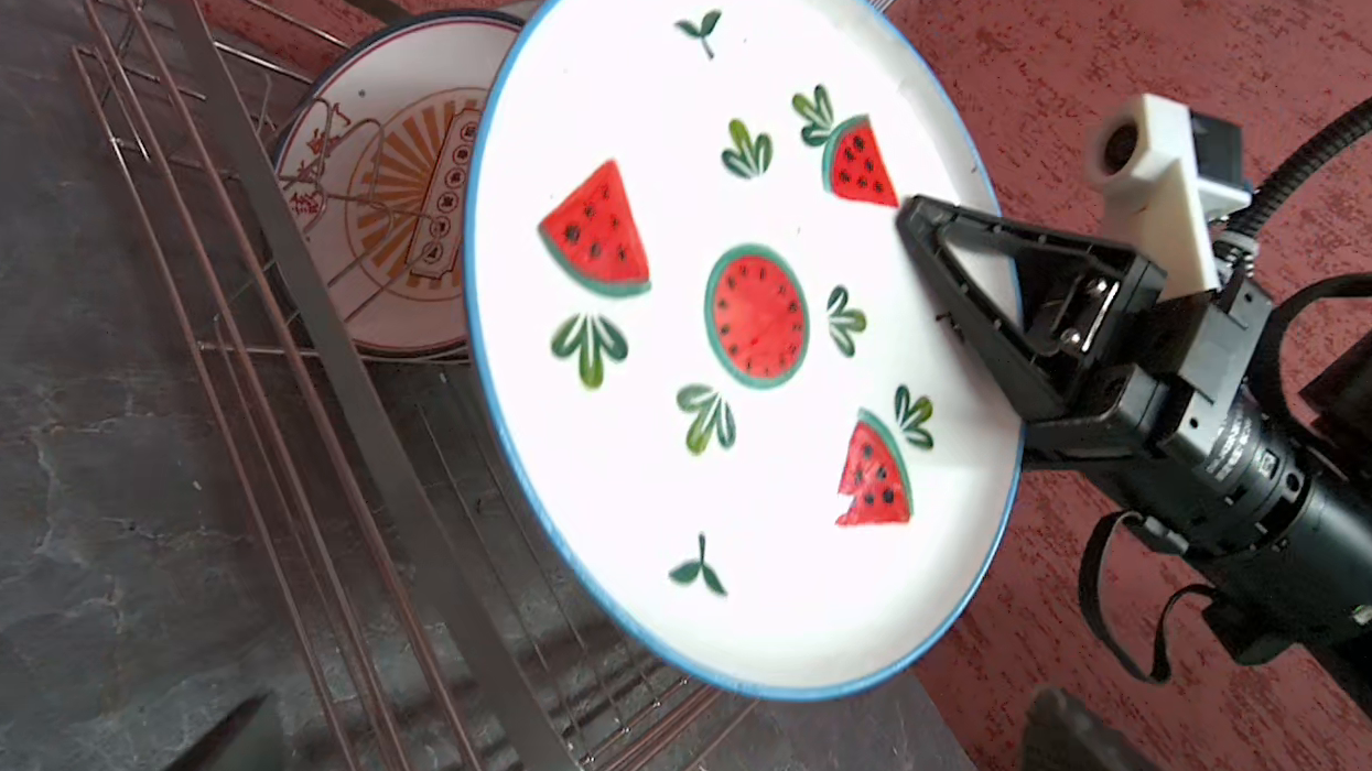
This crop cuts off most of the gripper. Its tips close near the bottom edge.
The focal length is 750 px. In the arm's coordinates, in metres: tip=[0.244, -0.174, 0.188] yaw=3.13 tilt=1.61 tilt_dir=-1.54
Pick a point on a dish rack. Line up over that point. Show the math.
Dish rack: at (511, 724)
Going straight down, the gripper lands: below the image
Offset right in the image ≈ 0.026 m
Offset up in the image ≈ 0.062 m
Image right, in the arm's axes = (cos(yaw), sin(yaw)) = (cos(3.13), sin(3.13)) = (-1.000, 0.012)
Image up, in the arm's axes = (-sin(yaw), cos(yaw)) = (-0.012, -1.000)
Move = offset right · image right + offset up · image up = 0.026 · (-1.000, 0.012) + 0.062 · (-0.012, -1.000) = (-0.027, -0.062) m
New position = tip + move = (0.244, -0.174) + (-0.027, -0.062) = (0.217, -0.236) m
Distance to move = √((-0.027)² + (-0.062)²) = 0.068 m
Lined up to begin with (within 0.02 m)? 0.068 ≥ 0.02, so no
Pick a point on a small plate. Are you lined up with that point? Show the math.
Small plate: at (762, 440)
Going straight down, the gripper lands: below the image
Offset right in the image ≈ 0.048 m
Offset up in the image ≈ 0.119 m
Image right, in the arm's axes = (cos(yaw), sin(yaw)) = (cos(3.13), sin(3.13)) = (-1.000, 0.012)
Image up, in the arm's axes = (-sin(yaw), cos(yaw)) = (-0.012, -1.000)
Move = offset right · image right + offset up · image up = 0.048 · (-1.000, 0.012) + 0.119 · (-0.012, -1.000) = (-0.049, -0.118) m
New position = tip + move = (0.244, -0.174) + (-0.049, -0.118) = (0.195, -0.292) m
Distance to move = √((-0.049)² + (-0.118)²) = 0.128 m
Lined up (within 0.02 m)? 0.128 ≥ 0.02, so no
